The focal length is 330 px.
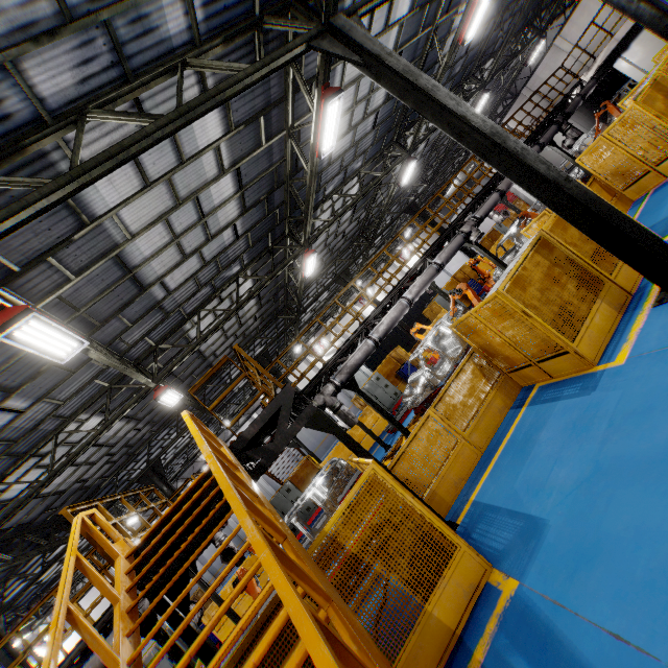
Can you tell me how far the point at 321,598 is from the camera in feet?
9.25

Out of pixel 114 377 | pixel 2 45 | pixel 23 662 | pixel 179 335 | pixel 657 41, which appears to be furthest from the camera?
pixel 657 41

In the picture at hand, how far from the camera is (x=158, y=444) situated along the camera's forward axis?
19453 millimetres

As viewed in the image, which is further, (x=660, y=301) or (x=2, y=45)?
(x=660, y=301)

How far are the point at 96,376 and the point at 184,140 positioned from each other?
7358 millimetres

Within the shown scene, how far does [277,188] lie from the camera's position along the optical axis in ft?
36.2

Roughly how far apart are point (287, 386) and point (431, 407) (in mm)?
3303

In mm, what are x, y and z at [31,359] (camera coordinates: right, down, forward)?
(-7025, 595, 7766)

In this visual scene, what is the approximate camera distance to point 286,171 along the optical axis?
10.8 m

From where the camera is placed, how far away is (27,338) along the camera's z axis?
5.39 m

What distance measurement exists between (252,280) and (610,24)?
32796 millimetres

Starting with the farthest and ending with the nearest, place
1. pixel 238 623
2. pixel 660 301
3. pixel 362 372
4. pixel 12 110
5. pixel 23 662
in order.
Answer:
1. pixel 362 372
2. pixel 23 662
3. pixel 660 301
4. pixel 12 110
5. pixel 238 623

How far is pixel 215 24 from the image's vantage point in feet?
19.5

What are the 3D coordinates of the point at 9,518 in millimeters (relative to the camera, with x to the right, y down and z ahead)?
(-9127, 5188, 9406)

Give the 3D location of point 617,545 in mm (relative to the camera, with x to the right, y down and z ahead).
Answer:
(3051, 2275, 3596)

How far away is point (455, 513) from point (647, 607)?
3820 millimetres

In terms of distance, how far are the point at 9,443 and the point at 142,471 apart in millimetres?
8881

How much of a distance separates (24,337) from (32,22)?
4.28m

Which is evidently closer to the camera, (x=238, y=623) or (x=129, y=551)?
(x=238, y=623)

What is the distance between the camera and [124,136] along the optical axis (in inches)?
237

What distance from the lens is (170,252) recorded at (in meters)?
9.09

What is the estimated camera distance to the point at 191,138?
7.16 metres

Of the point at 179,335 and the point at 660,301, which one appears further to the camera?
the point at 179,335
